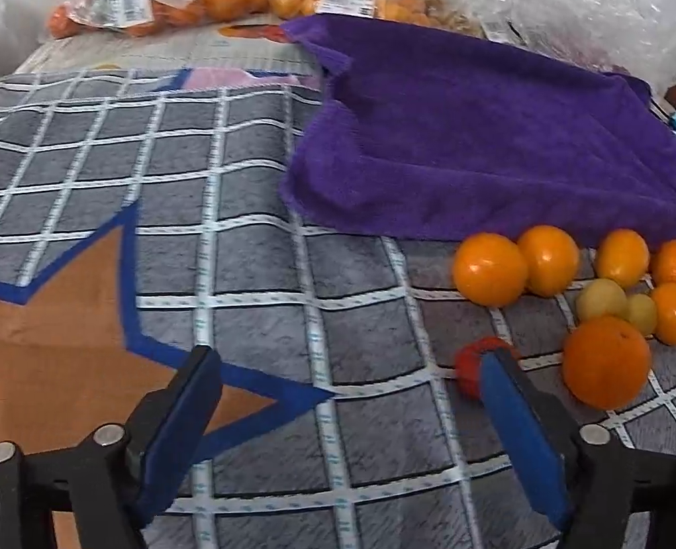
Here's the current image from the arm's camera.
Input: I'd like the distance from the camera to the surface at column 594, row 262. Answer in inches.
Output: approximately 7.7 in
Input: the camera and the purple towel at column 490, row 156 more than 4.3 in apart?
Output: yes
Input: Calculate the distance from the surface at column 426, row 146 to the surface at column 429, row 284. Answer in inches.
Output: approximately 4.0 in
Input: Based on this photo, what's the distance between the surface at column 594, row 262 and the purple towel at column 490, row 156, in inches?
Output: approximately 3.7 in
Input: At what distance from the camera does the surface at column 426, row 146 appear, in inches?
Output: approximately 9.2 in
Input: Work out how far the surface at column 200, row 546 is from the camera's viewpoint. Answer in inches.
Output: approximately 3.8 in
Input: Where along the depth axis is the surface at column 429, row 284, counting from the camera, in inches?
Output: approximately 6.8 in
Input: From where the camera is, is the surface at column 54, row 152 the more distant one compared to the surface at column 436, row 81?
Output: no
